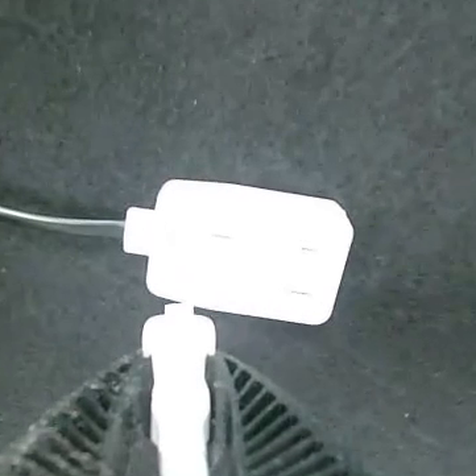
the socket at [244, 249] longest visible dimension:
2 in
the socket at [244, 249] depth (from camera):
6 in
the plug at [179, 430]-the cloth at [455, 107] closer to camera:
the plug
